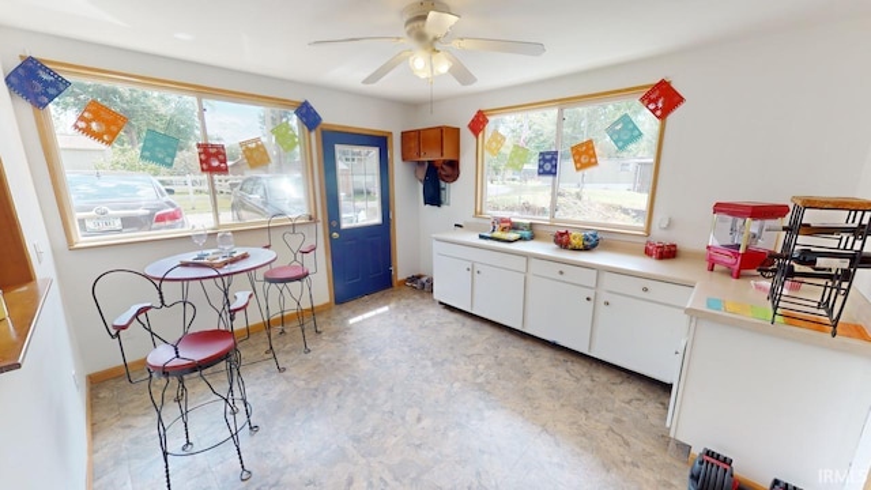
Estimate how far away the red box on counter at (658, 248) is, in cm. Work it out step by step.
Edge pixels: (644, 248), (677, 252)
Actual size ≈ 25.9 cm
Apparent size = √((677 - 644)² + (252 - 248)²) = 33 px
Focal length ≈ 330 px
Distance from the camera = focal length × actual size / apparent size = 330 × 25.9 / 33 = 259.0 cm
